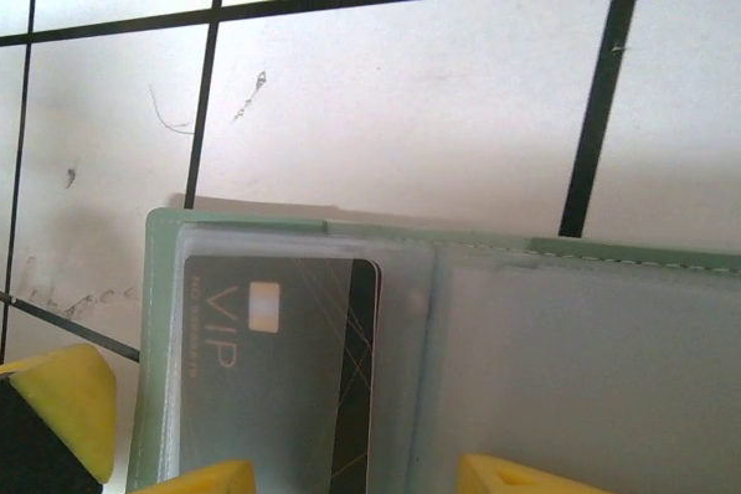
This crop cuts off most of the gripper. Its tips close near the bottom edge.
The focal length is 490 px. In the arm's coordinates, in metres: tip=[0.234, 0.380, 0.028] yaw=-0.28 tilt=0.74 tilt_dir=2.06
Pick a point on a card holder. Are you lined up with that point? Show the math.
Card holder: at (543, 374)
Spot straight below the gripper: (384, 468)
Error right in the picture ≈ 0.033 m
Error up in the picture ≈ 0.021 m
Picture right, in the arm's axes = (cos(yaw), sin(yaw)) = (cos(-0.28), sin(-0.28)) = (0.961, -0.276)
Picture up, in the arm's axes = (-sin(yaw), cos(yaw)) = (0.276, 0.961)
Move = error right × picture right + error up × picture up = 0.033 × (0.961, -0.276) + 0.021 × (0.276, 0.961) = (0.038, 0.011) m
Target = tip + move = (0.234, 0.380) + (0.038, 0.011) = (0.272, 0.391) m
Length of the move = √(0.038² + 0.011²) = 0.040 m
Lined up (within 0.02 m)? 0.040 ≥ 0.02, so no
